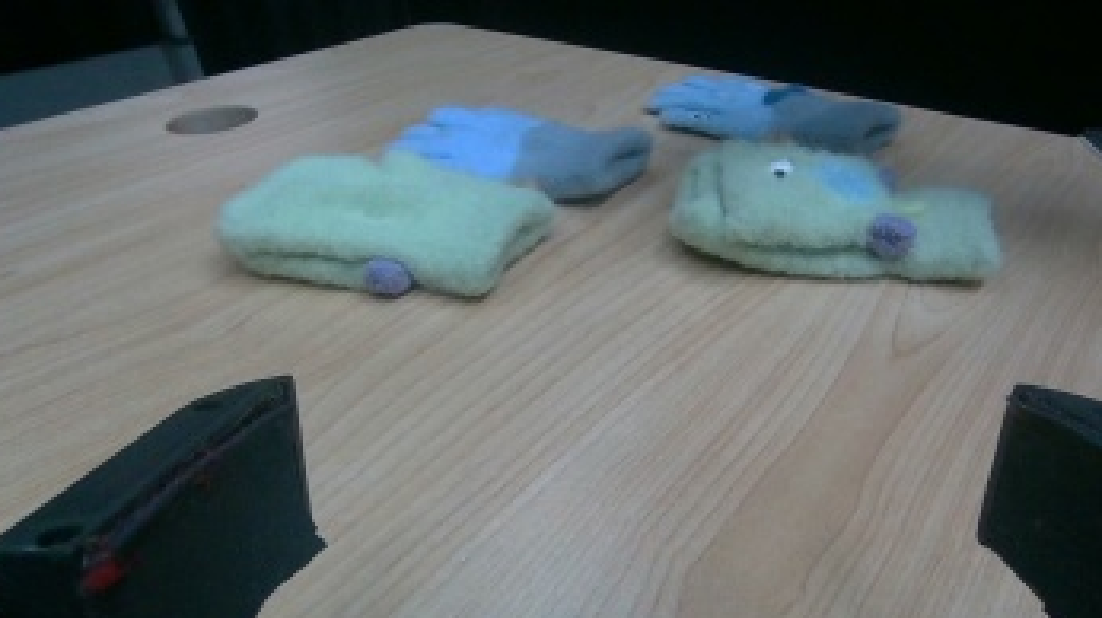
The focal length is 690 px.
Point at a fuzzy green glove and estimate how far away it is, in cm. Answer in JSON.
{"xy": [788, 208], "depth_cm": 24.1}
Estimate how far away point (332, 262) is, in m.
0.243
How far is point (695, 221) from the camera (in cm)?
24.8
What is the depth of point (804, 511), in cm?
16.5
